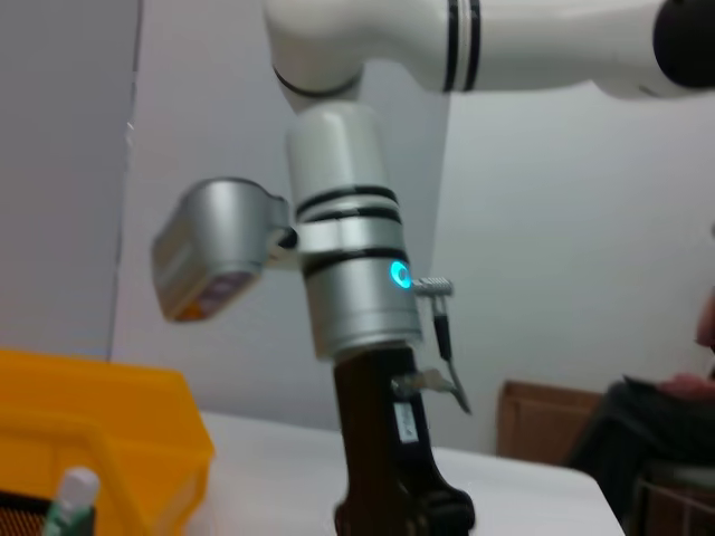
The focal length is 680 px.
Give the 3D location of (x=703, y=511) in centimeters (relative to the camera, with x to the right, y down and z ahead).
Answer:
(119.3, 81.6, 232.0)

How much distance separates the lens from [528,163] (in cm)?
257.0

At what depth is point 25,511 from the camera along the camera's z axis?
314 millimetres

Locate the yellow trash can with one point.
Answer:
(106, 431)

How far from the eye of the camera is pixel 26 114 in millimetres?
660

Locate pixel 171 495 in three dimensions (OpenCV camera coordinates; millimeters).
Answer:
(-117, 147, 449)

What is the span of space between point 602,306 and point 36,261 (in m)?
2.325

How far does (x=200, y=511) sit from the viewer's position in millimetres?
564

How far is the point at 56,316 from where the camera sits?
749mm

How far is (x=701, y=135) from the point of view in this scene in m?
2.547

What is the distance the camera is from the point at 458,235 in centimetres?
261.0

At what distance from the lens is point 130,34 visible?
0.832m

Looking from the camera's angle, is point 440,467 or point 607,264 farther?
point 607,264

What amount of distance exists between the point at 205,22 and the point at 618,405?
5.686 ft

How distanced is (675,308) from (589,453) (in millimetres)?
793

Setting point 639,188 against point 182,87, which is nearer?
point 182,87

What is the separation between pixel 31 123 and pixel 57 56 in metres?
0.080

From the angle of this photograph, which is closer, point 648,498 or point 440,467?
point 440,467
